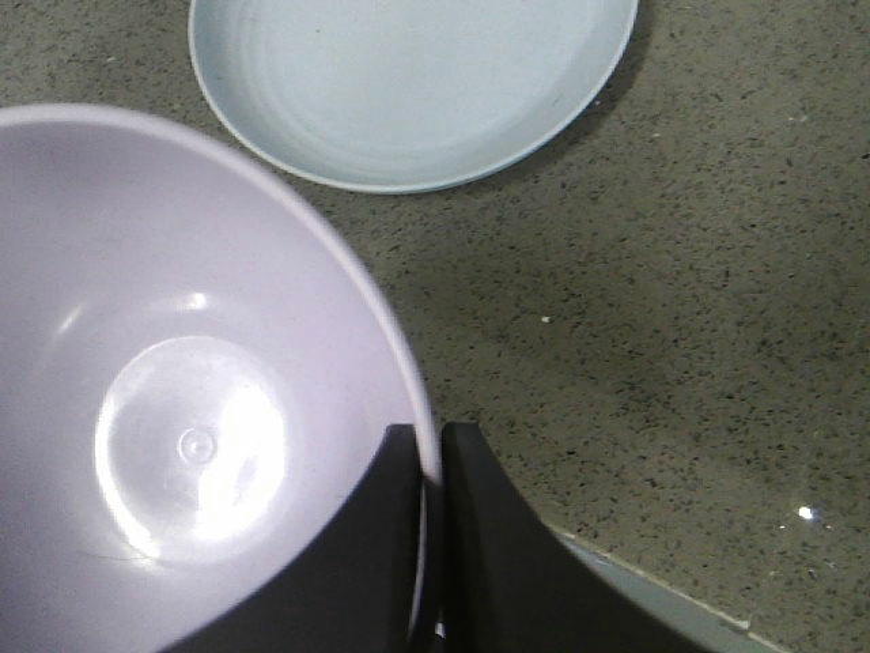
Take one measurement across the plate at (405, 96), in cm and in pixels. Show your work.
True span ≈ 17.9 cm
Opposite edges: (205, 96), (594, 96)
Apparent span = 594 - 205 = 389 px
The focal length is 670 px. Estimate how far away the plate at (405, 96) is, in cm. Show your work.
Depth = focal length * true span / apparent span = 670 * 17.9 / 389 = 30.8 cm
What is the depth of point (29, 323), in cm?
14.9
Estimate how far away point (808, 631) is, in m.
0.242
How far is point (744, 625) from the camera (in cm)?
24.4
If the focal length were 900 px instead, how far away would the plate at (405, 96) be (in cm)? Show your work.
Depth = focal length * true span / apparent span = 900 * 17.9 / 389 = 41.4 cm
